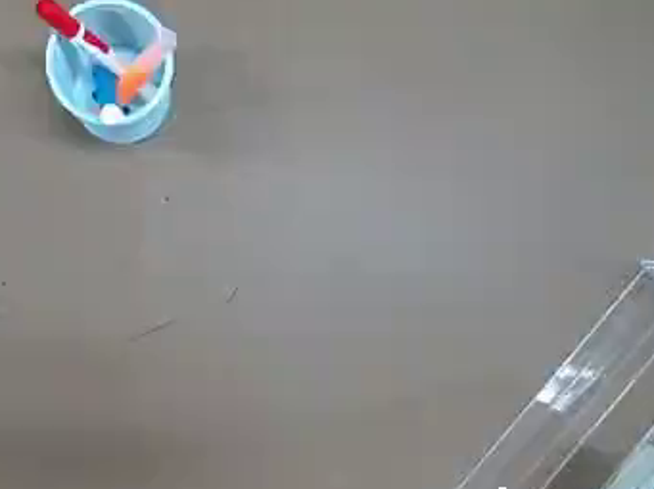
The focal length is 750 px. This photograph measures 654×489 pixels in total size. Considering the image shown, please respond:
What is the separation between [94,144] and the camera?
2.012 feet

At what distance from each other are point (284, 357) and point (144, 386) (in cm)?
12.2

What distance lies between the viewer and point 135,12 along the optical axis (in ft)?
1.739

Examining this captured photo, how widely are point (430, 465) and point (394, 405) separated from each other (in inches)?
2.43

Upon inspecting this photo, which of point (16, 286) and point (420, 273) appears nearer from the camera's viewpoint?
point (16, 286)

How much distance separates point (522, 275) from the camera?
2.179 feet

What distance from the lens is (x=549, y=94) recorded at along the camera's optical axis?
0.673 m

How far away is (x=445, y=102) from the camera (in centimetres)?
65.9

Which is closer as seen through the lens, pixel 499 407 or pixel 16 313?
pixel 16 313

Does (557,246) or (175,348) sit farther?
(557,246)

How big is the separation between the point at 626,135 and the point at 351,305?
0.280m

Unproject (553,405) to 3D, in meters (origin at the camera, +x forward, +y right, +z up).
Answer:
(0.663, 0.196, -0.142)

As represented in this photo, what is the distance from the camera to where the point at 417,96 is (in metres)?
0.656

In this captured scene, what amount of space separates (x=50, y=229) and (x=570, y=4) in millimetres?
482

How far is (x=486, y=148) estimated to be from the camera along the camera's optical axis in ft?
2.176

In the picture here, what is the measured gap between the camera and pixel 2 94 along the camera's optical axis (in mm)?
603

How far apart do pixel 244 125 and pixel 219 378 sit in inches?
8.48

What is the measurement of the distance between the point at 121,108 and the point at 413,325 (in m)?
0.301

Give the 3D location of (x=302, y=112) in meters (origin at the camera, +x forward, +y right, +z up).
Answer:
(0.641, -0.023, 0.111)

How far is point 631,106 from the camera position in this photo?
0.684 metres

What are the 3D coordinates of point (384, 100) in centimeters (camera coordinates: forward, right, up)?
(65.2, 4.7, 12.1)
